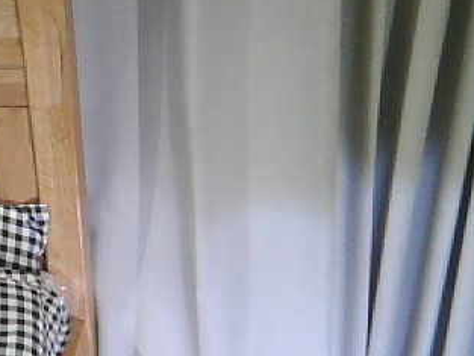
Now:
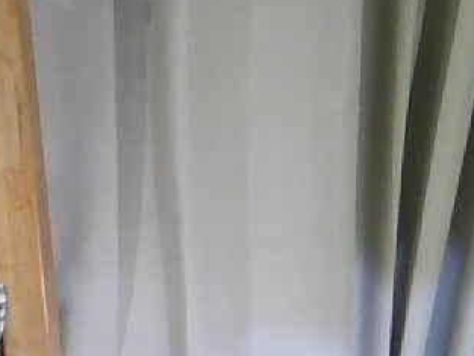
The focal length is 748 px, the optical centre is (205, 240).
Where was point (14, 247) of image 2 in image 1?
[56, 172]
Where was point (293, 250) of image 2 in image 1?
[284, 182]
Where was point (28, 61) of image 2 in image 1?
[69, 18]
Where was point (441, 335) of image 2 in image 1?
[415, 266]
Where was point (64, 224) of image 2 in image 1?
[94, 160]
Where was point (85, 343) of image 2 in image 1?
[111, 261]
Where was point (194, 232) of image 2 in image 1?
[202, 164]
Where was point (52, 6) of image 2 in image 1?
out of view
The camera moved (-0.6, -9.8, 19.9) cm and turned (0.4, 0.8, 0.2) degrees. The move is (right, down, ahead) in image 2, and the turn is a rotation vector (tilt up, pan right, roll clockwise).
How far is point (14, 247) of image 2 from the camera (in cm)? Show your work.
Same point in image 1: (56, 172)
Lens distortion: small
Without the rotation = (56, 172) rotated by (-0.4, -0.8, -0.2) degrees = (45, 178)
Parallax in y = 178 − 247 = -69 px
Pixels from centre = 178 − 240 = -62 px
Depth = (focal length × move down − pixels from centre × move ahead) / parallax = (748 × (-9.8) − (-62) × 19.9) / (-69) = (-7330.4 − (-1233.8)) / (-69) = -6096.6 / (-69) = 88.4 cm
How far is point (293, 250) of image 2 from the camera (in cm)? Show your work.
Same point in image 1: (284, 182)
Lens distortion: small
Without the rotation = (284, 182) rotated by (-0.4, -0.8, -0.2) degrees = (273, 187)
Parallax in y = 187 − 250 = -63 px
Pixels from centre = 187 − 240 = -53 px
Depth = (focal length × move down − pixels from centre × move ahead) / parallax = (748 × (-9.8) − (-53) × 19.9) / (-63) = (-7330.4 − (-1054.7)) / (-63) = -6275.7 / (-63) = 99.6 cm
